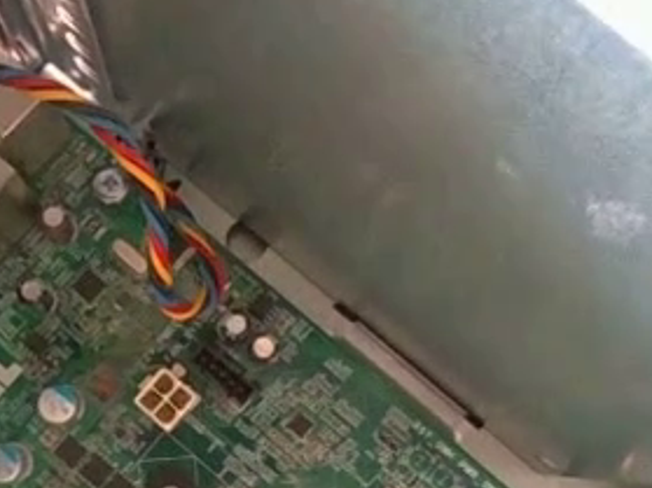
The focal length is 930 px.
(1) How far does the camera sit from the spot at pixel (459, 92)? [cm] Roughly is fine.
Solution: 10 centimetres
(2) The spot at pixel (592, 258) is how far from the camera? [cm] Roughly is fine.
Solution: 11 centimetres
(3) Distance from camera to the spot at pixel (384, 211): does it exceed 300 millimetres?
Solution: No
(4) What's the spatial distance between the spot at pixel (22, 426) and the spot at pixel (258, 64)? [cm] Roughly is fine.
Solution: 11 centimetres
